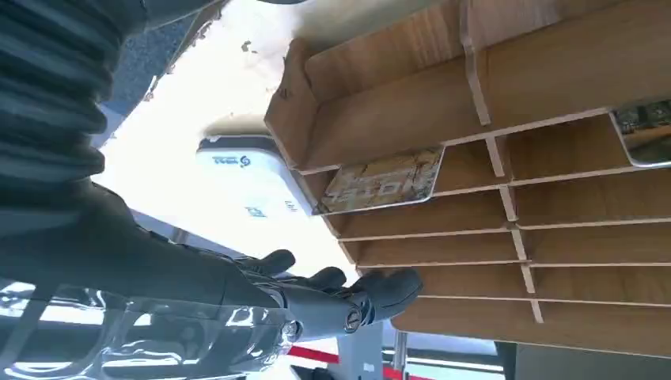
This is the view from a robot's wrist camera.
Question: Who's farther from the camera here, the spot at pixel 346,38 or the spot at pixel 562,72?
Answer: the spot at pixel 346,38

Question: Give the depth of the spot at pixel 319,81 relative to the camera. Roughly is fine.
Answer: 8 inches

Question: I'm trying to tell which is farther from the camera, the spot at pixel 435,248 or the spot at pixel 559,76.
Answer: the spot at pixel 435,248

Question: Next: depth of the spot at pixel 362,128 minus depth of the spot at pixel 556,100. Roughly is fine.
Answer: 2 inches

